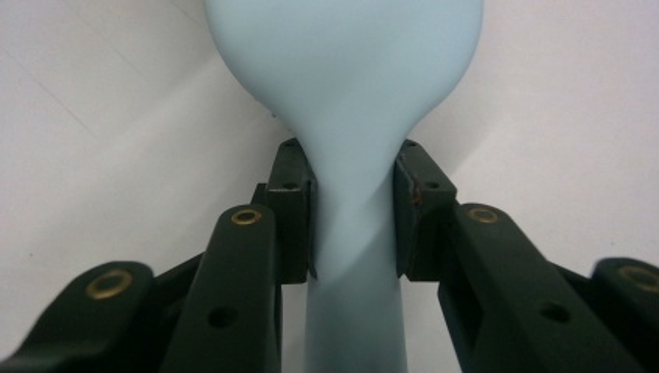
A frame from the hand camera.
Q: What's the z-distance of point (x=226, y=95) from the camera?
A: approx. 13.2cm
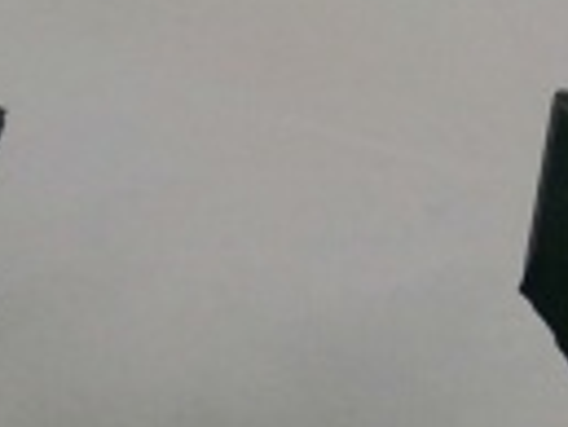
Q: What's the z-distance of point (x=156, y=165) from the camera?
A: approx. 18.6cm
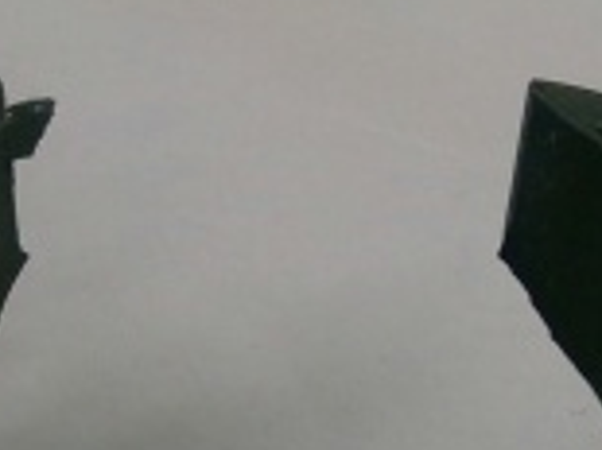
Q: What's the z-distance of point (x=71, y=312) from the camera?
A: approx. 15.7cm
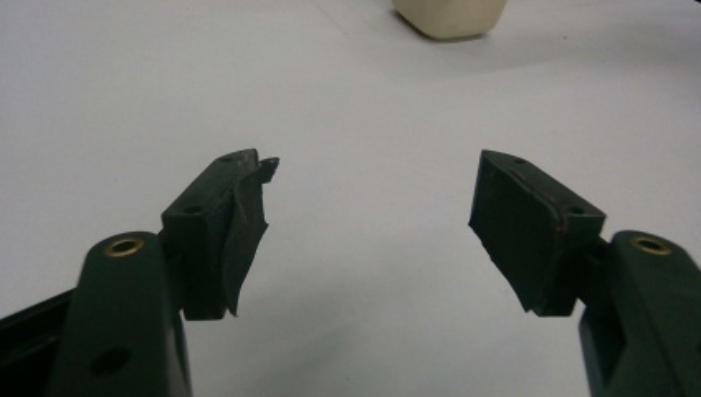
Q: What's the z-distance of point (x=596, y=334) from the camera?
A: approx. 7.0cm
